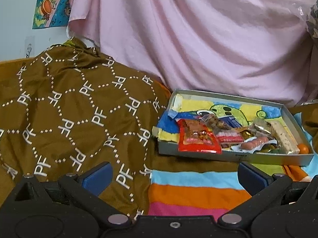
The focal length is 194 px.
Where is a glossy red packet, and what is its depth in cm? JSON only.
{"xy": [199, 138], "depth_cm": 36.9}
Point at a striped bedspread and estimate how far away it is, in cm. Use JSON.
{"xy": [194, 187], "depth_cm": 31.7}
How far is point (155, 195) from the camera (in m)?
0.30
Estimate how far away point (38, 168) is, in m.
0.23
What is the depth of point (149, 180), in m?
0.33
